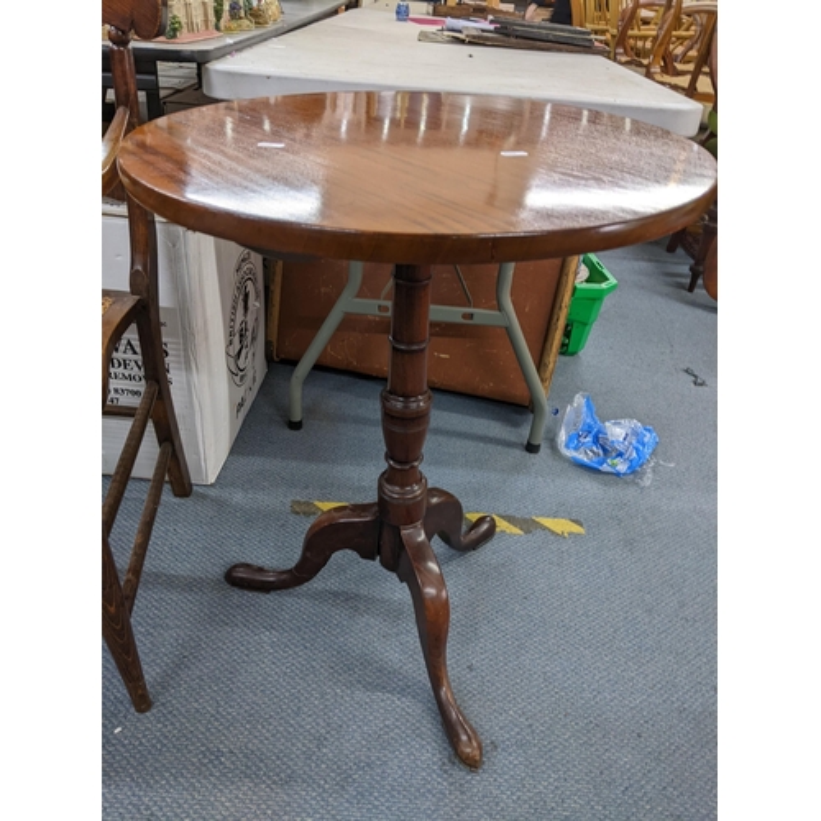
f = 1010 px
Of the cardboard box and the green plastic crate, the more remote from the camera is the green plastic crate.
Relative to the camera, the blue plastic bag sits at a depth of 2.05 meters.
Taking depth into account, the green plastic crate at (587, 304) and the cardboard box at (191, 342) are 0.96 meters apart.
